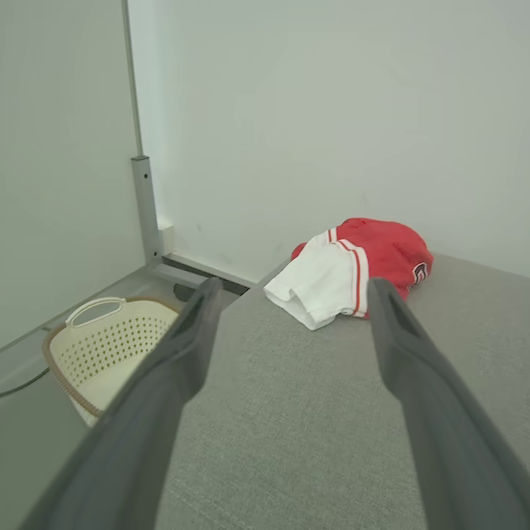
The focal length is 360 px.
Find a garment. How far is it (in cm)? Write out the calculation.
Position in the image: (367, 249)
Edge pixels: (282, 307), (420, 236)
Apparent span = sqrt((420 - 282)^2 + (307 - 236)^2) = 155 px
Actual span: about 18.7 cm
Distance = focal length * actual span / apparent span = 360 * 18.7 / 155 = 43.4 cm
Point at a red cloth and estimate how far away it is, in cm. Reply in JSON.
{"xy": [400, 258], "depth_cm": 41.9}
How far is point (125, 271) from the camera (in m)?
0.960
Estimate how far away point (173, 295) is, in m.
1.021
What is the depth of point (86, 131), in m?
0.760
